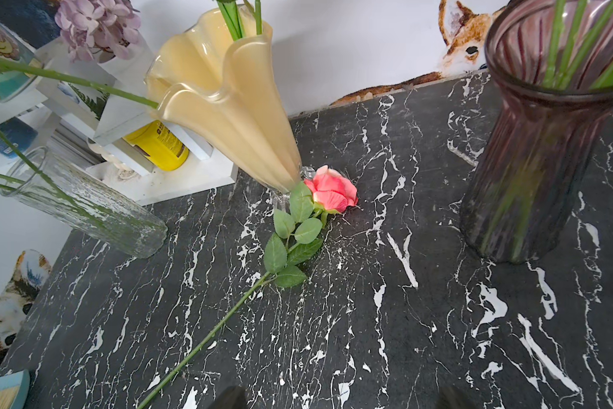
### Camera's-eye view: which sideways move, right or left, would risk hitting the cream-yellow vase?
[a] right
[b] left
[b]

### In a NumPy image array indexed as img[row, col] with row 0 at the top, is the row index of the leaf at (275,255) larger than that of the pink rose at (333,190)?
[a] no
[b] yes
[b]

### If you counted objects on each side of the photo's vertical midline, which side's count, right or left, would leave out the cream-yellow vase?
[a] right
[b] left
[a]

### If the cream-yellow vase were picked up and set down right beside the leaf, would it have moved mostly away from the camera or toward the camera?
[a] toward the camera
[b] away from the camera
[b]

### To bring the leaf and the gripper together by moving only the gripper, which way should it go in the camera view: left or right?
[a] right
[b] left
[b]

